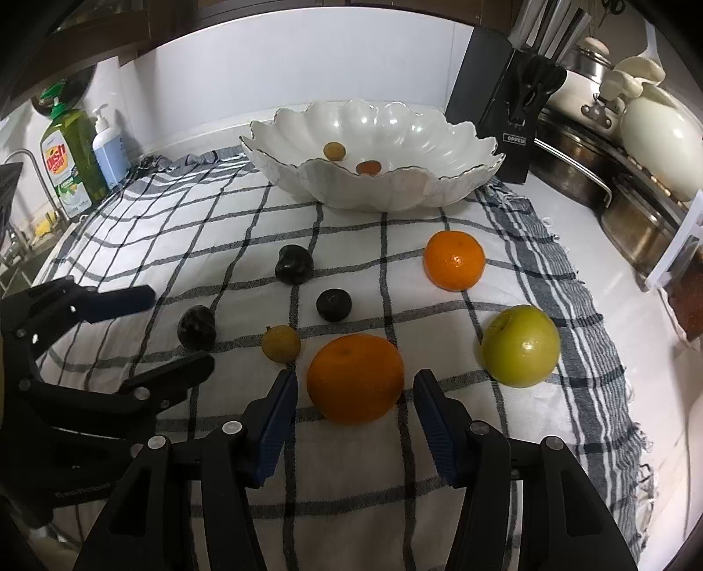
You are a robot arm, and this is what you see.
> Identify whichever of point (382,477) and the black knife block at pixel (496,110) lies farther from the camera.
The black knife block at pixel (496,110)
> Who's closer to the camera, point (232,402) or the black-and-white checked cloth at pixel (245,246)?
Point (232,402)
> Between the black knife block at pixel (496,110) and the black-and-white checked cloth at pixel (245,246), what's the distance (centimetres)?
33.7 cm
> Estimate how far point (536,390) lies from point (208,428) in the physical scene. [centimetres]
20.0 cm
